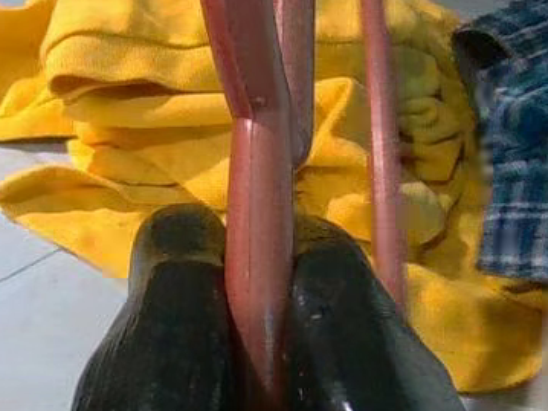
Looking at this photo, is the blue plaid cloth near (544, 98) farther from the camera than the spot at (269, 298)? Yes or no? yes
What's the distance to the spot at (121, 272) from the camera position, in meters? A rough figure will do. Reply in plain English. The camera is separated from the spot at (121, 272) by 0.20 m.
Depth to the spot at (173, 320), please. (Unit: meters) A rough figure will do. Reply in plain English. The spot at (173, 320) has a depth from the camera of 0.06 m.
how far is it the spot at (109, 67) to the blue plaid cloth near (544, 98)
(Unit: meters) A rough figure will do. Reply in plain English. distance from the spot at (109, 67) to the blue plaid cloth near (544, 98) is roughly 0.14 m
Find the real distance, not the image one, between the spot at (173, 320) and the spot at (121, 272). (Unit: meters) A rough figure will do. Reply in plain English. The distance from the spot at (173, 320) to the spot at (121, 272) is 0.15 m.
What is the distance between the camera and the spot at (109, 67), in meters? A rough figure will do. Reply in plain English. The estimated depth of the spot at (109, 67) from the camera is 0.22 m.
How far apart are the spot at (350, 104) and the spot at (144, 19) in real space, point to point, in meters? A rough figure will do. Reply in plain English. The Euclidean distance from the spot at (350, 104) to the spot at (144, 19) measures 0.09 m.
